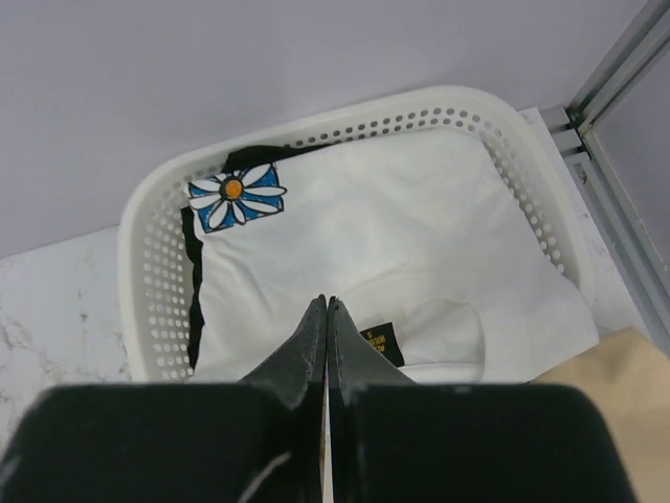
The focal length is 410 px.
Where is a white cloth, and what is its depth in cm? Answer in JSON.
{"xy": [405, 225], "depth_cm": 35.4}
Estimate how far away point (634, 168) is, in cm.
41.7
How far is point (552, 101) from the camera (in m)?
0.448
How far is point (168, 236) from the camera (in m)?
0.367
